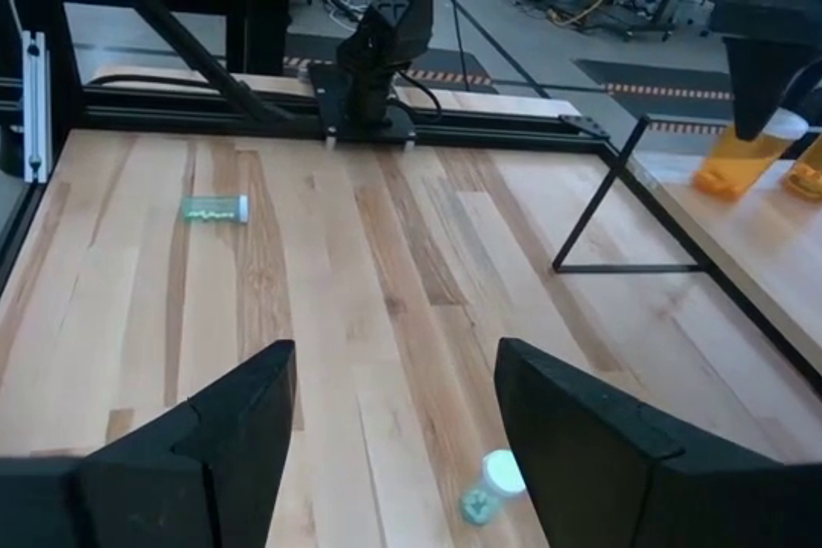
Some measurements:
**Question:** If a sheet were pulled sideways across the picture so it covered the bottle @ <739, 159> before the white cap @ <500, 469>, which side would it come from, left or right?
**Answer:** Right.

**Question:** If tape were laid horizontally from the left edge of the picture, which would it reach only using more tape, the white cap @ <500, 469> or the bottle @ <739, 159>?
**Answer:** The bottle.

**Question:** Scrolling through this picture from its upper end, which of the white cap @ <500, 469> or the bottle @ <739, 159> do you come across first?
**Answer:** The bottle.

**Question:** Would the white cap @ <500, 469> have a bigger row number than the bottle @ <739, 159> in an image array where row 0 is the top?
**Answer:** Yes.

